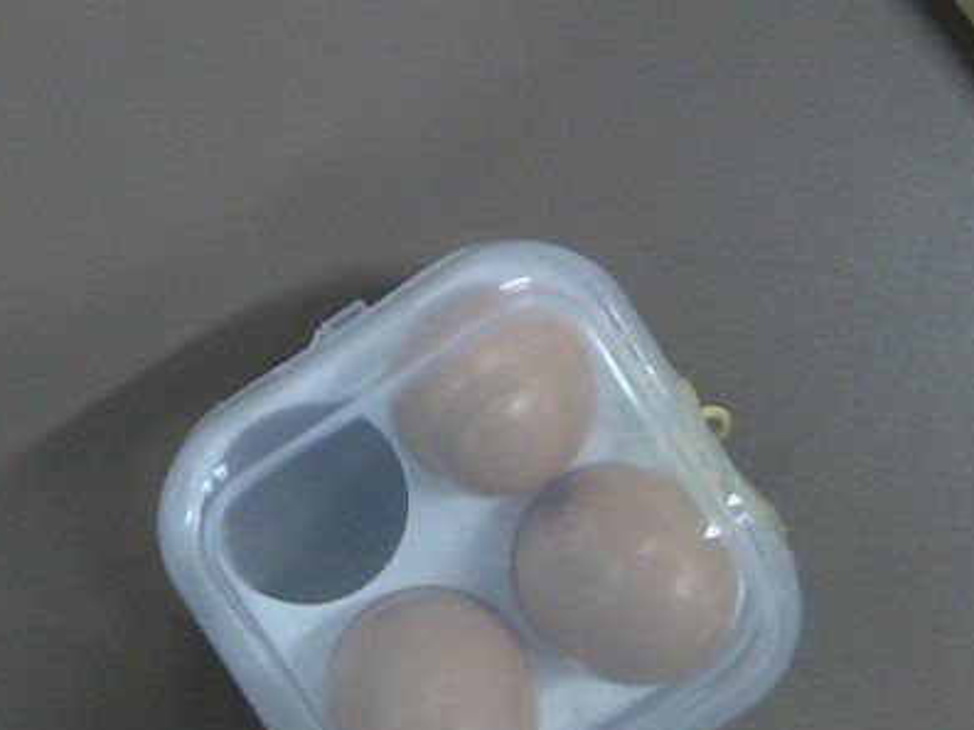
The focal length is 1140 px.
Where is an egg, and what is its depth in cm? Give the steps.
Position in the image: (429, 674)
Endpoints: (328, 706), (534, 706)
Span in the image = 534 - 328 = 206 px
Real span ≈ 4.0 cm
Distance = focal length * real span / span in the image = 1140 * 4.0 / 206 = 22.1 cm
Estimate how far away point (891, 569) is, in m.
0.267
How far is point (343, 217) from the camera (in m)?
0.274
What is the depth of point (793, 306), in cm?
27.2
